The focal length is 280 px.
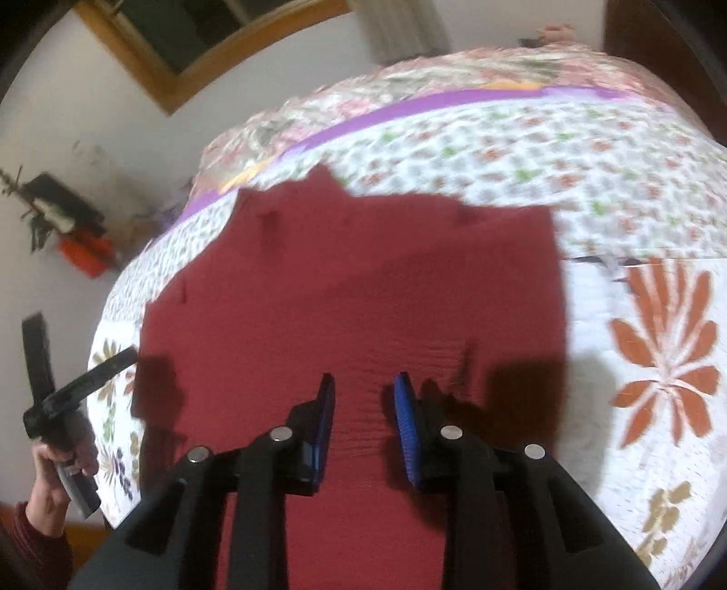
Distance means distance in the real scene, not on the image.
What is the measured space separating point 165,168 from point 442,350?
2539mm

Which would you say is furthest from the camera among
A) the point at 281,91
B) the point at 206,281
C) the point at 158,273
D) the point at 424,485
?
the point at 281,91

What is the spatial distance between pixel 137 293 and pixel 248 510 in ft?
1.74

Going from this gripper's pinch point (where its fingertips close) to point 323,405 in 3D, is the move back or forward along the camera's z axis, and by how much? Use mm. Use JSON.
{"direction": "back", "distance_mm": 30}

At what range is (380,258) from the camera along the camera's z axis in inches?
7.56

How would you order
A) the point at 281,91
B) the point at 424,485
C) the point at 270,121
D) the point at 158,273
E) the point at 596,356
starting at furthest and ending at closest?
the point at 281,91, the point at 270,121, the point at 158,273, the point at 596,356, the point at 424,485

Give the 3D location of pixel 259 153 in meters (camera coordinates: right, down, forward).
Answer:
(-0.371, -0.558, 0.845)

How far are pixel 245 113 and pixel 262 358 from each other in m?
1.95

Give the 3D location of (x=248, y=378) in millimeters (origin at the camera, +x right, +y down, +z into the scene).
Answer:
(-98, 61, 221)

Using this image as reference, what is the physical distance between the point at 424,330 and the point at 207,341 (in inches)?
8.72

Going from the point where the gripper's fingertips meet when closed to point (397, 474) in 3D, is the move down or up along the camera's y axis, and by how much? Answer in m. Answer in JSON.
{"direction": "down", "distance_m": 0.070}

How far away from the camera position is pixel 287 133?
823 millimetres

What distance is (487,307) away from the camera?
15.4cm

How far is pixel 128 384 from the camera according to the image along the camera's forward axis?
0.31m

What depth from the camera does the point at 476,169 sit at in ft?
0.59

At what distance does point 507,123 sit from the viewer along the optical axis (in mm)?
170

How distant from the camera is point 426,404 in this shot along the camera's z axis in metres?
0.10

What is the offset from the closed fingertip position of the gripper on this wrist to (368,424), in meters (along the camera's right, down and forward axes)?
(0.003, 0.039, 0.041)

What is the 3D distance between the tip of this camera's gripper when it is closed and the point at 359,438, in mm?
64

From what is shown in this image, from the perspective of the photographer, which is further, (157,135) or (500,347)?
(157,135)

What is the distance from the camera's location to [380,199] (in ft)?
0.68

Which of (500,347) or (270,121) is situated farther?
(270,121)

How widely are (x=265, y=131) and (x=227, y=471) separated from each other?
3.829 ft

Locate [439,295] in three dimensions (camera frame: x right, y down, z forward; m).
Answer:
(0.047, -0.008, 0.168)

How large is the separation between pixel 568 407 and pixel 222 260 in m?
0.34

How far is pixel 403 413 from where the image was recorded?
0.315 feet

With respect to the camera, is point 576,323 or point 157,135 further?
point 157,135
